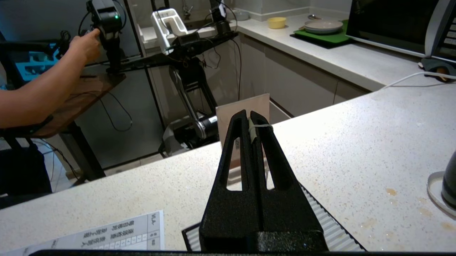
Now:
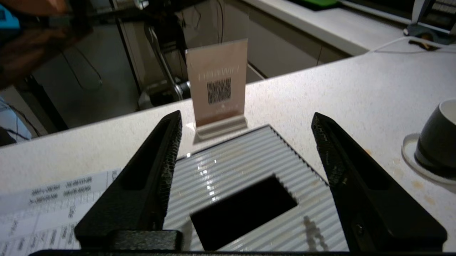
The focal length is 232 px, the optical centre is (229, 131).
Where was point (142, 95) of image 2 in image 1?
[166, 131]
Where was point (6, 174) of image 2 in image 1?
[61, 217]
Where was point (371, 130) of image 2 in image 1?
[393, 169]
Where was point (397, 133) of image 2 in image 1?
[420, 170]
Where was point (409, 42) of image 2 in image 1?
[424, 75]
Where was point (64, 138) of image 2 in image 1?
[107, 183]
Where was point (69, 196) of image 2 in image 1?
[115, 239]
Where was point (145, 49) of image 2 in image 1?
[169, 88]
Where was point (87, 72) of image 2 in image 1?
[117, 111]
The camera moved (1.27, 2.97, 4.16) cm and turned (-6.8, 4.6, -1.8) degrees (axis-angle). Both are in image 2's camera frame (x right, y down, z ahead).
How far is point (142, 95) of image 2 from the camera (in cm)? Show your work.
Match in image 1: (166, 131)
Lens distortion: small
Corrected for the turn = (166, 131) rotated by (6.8, -4.6, 1.8) degrees = (145, 101)
Parallax in y = 101 − 95 = 6 px, too small to triangulate
Depth ≈ 156.6 cm
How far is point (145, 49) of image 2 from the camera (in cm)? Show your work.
Match in image 1: (169, 88)
Lens distortion: small
Corrected for the turn = (169, 88) rotated by (6.8, -4.6, 1.8) degrees = (148, 55)
Parallax in y = 55 − 49 = 6 px, too small to triangulate
Depth ≈ 156.0 cm
